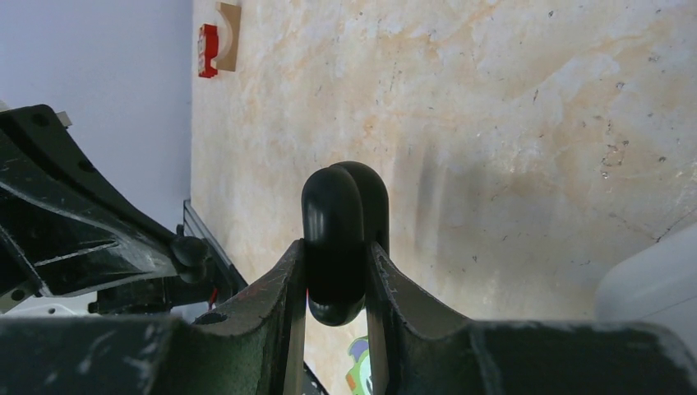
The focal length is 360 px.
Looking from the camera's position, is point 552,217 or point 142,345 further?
point 552,217

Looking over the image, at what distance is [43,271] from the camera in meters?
0.19

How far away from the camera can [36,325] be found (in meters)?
0.03

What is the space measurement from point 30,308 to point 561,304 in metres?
0.55

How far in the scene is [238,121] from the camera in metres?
0.45

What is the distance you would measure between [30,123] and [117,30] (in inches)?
23.09

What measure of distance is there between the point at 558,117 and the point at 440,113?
2.24 inches

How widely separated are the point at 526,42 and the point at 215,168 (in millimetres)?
494

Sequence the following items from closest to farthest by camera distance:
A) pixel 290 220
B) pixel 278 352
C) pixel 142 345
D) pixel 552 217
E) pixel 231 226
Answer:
pixel 142 345 < pixel 278 352 < pixel 552 217 < pixel 290 220 < pixel 231 226

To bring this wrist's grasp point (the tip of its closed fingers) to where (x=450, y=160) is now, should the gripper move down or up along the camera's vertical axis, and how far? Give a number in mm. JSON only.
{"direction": "up", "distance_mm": 39}

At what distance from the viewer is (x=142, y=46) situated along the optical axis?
0.67 m

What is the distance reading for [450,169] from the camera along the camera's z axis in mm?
170

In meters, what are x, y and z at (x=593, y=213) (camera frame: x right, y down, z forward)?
(0.083, 0.005, 0.120)

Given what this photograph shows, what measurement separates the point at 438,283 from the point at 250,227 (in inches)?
11.55

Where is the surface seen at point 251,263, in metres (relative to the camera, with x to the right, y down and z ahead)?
(-0.117, 0.076, 0.425)

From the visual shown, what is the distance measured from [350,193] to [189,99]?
72.1 cm

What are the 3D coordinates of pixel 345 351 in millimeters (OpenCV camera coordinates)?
(-2, 109, 255)

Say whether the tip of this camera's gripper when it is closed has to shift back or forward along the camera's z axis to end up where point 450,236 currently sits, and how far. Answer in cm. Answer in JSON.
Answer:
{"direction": "forward", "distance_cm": 2.3}

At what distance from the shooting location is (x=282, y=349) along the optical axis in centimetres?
7.4

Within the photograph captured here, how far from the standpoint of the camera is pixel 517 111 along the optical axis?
5.57 inches

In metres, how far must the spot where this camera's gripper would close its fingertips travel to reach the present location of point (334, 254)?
0.02

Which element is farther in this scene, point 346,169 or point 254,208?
point 254,208

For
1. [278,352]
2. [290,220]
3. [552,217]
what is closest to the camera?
[278,352]

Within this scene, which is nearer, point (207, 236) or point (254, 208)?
point (254, 208)

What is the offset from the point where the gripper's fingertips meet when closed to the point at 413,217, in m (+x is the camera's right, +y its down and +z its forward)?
(0.039, -0.011, 0.044)

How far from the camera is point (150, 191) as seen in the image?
2.446 feet

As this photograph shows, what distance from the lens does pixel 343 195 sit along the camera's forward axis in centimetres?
13.1
